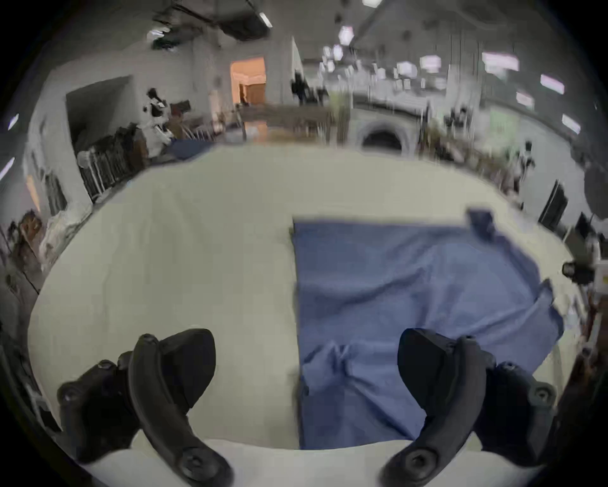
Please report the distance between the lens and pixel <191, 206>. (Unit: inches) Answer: 12.7 in
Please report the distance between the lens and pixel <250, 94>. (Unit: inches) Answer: 168.8 in
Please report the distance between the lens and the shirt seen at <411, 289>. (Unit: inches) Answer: 7.3 in
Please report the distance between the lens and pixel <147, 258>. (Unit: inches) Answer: 8.7 in
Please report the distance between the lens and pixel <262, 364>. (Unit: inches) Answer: 5.5 in
